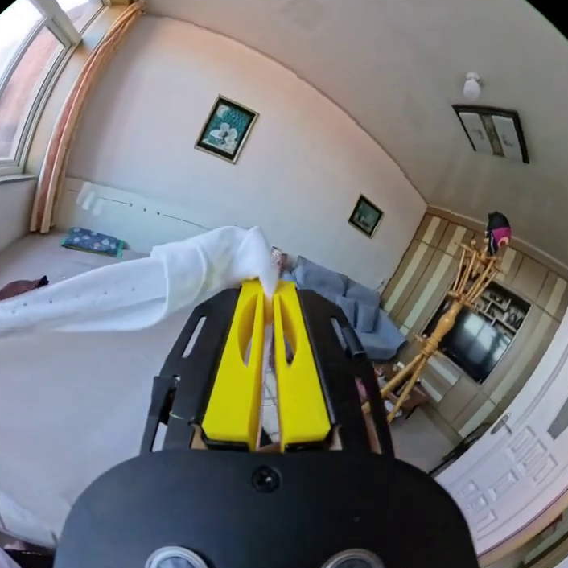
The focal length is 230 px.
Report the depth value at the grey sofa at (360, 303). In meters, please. 3.079 m.
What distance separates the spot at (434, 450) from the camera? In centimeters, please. 182.0 cm.
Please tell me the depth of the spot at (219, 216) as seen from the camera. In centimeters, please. 225.8 cm.
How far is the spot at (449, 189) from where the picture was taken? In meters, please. 2.522 m.
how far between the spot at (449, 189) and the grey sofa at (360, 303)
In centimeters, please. 208.0 cm.
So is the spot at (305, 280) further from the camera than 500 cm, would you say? No.
